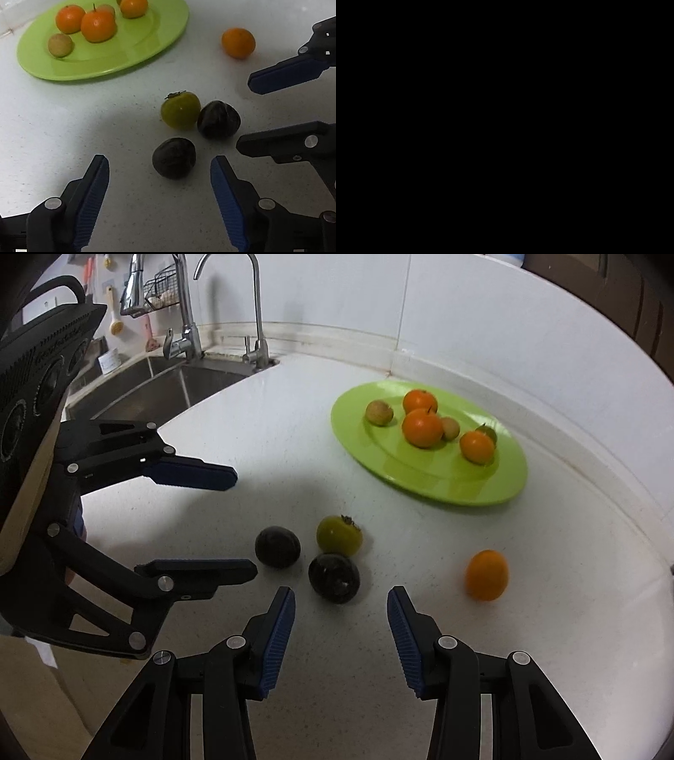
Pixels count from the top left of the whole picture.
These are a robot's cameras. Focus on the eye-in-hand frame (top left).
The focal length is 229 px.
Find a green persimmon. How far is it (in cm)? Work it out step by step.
Position in the image: (179, 109)
Endpoints: (172, 128), (187, 91)
Size in pixels = √((187 - 172)² + (128 - 91)²) = 40 px
Physical size ≈ 2.9 cm
Depth = focal length × physical size / size in pixels = 229 × 2.9 / 40 = 16.6 cm
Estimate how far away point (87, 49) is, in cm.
24.4
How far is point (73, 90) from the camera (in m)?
0.211
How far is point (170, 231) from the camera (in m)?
0.123
